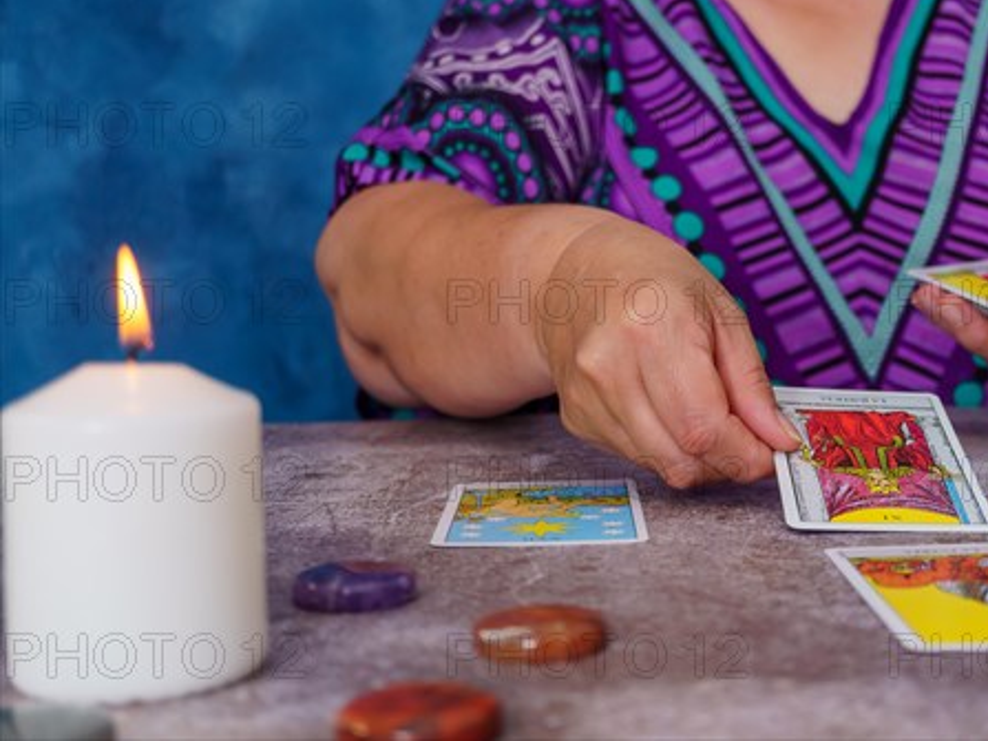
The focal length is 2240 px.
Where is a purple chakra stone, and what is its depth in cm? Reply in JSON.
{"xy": [354, 587], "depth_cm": 62.1}
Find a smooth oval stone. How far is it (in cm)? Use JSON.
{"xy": [540, 633], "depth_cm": 58.6}
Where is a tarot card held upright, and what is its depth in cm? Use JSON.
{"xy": [876, 465], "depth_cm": 77.5}
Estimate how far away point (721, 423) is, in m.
0.73
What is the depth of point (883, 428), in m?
0.81
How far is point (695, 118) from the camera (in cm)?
104.2
